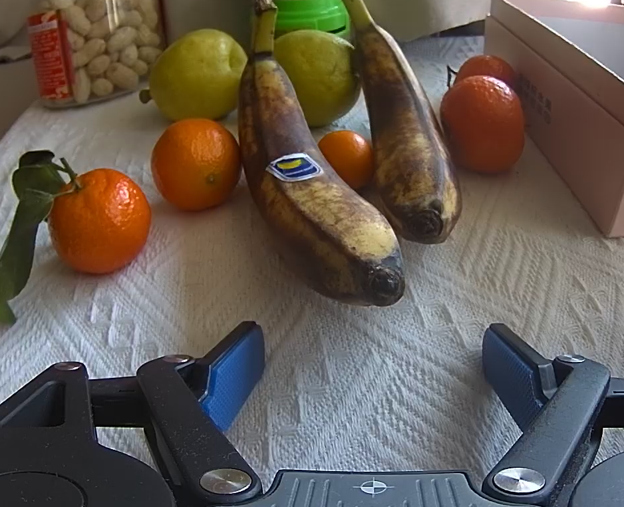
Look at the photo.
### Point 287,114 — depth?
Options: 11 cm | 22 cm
22 cm

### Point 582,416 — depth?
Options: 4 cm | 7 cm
7 cm

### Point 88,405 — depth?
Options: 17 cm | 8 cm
8 cm

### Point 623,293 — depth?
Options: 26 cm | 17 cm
17 cm

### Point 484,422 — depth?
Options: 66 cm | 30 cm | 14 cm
14 cm

